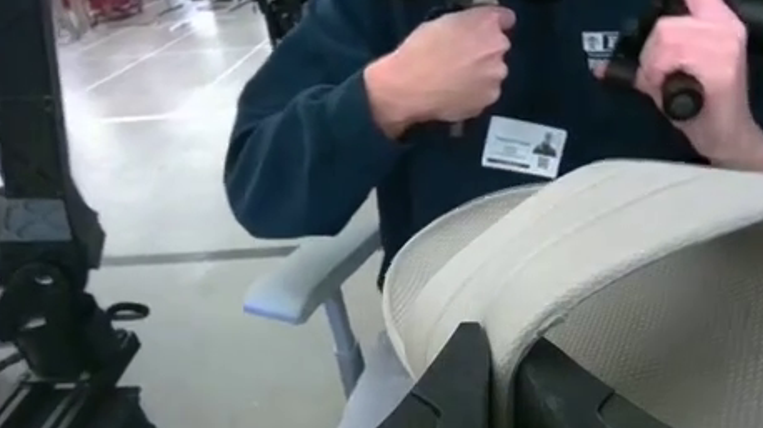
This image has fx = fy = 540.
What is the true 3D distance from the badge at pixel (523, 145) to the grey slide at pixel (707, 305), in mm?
Close to 528 mm.
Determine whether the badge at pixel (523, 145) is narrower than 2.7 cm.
no
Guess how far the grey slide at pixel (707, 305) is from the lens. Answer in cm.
Estimated at 14.0 cm.
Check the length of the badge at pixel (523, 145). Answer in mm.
It comes to about 92 mm.
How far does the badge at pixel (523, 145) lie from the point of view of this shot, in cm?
Around 64.8 cm.
